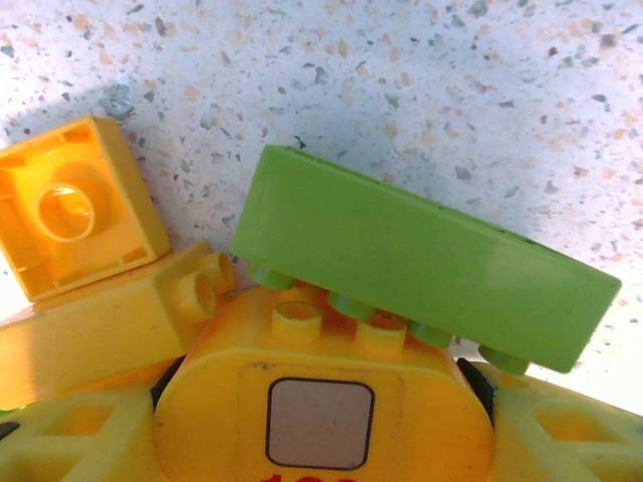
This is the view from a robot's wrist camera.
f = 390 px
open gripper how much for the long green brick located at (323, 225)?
approximately 1.9 centimeters

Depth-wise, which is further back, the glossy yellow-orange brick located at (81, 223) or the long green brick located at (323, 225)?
the glossy yellow-orange brick

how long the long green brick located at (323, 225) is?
approximately 6.2 centimeters

